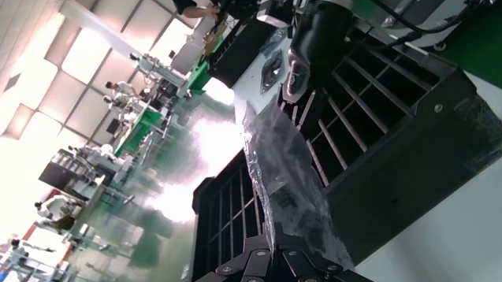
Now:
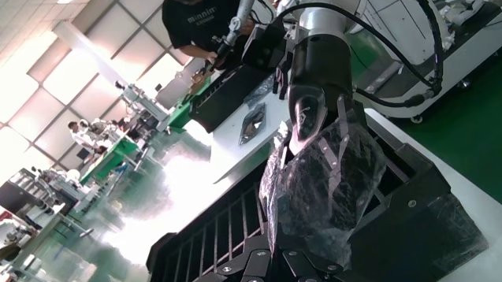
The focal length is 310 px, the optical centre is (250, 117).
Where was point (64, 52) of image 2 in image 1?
[74, 32]
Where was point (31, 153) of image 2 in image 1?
[65, 134]
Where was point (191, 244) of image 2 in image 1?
[229, 186]
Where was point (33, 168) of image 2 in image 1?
[70, 148]
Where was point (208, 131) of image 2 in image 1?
[229, 86]
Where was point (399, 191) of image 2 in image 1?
[425, 97]
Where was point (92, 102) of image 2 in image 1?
[111, 77]
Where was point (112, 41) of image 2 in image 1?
[119, 13]
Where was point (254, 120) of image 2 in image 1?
[272, 67]
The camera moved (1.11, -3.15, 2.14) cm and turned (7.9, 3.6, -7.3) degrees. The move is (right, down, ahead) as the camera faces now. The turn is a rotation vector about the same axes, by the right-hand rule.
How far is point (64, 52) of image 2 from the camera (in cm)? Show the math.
Match in image 1: (74, 32)
Lens distortion: small
Corrected for the turn = (74, 32) rotated by (-7.9, -3.6, 7.3) degrees = (63, 51)
Parallax in x = 63 − 64 = -1 px, too small to triangulate
Depth ≈ 697.2 cm
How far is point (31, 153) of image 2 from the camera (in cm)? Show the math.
Match in image 1: (65, 134)
Lens distortion: small
Corrected for the turn = (65, 134) rotated by (-7.9, -3.6, 7.3) degrees = (32, 153)
Parallax in x = 32 − 31 = 1 px, too small to triangulate
Depth ≈ 703.1 cm
